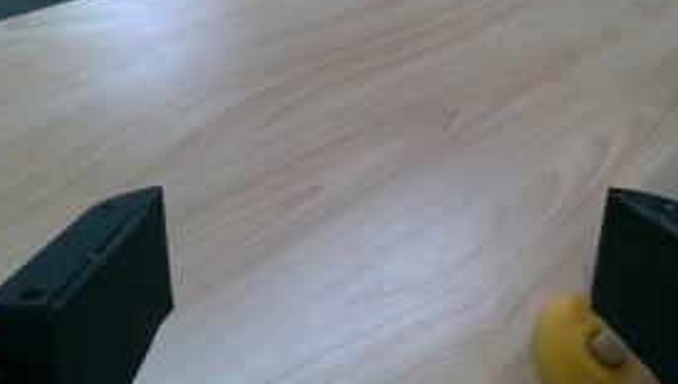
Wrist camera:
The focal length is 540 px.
Out of the point at (303, 318) and the point at (456, 177), the one further from the camera is the point at (456, 177).
The camera sees the point at (367, 137) at a depth of 29.5cm.
The Euclidean distance from the point at (367, 137) to the point at (624, 78) measures 18.8cm.
As the crow flies, the point at (169, 6) to the point at (456, 177) is 20.4cm.
A straight line from the point at (303, 318) to the point at (506, 293) would be 9.7cm long.
Out of the point at (169, 6) and the point at (518, 296), closest to the camera is the point at (518, 296).
The distance between the lens and the point at (624, 78) is 35.3cm.
